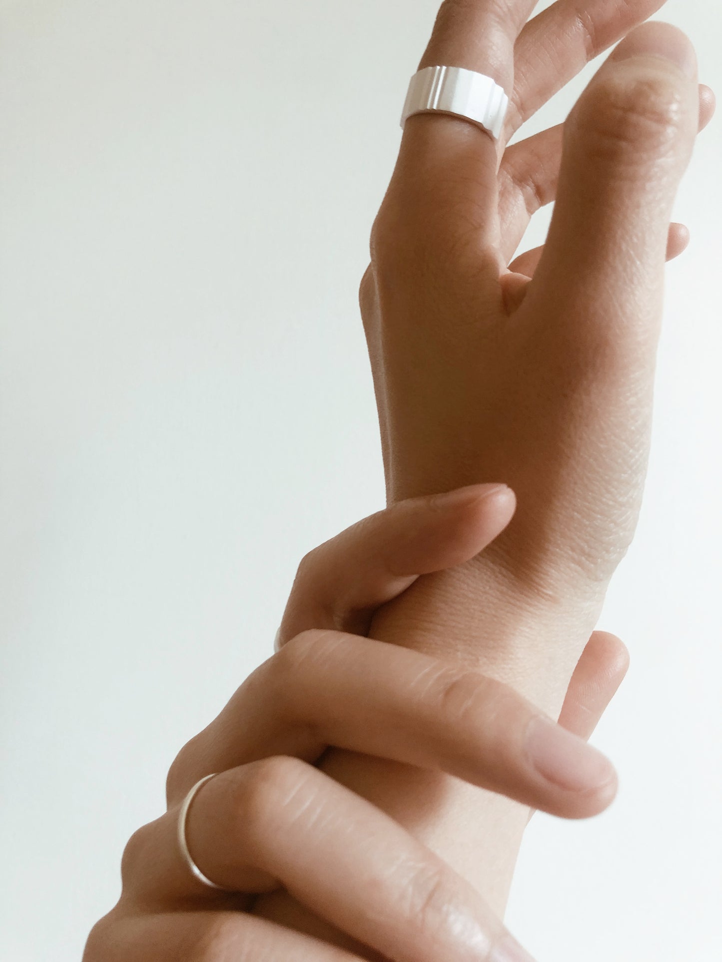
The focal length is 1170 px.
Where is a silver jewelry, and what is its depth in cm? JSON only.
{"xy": [185, 842], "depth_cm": 20.6}
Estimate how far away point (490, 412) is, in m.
0.209
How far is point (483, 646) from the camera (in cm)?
21.8
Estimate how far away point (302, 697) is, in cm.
20.4
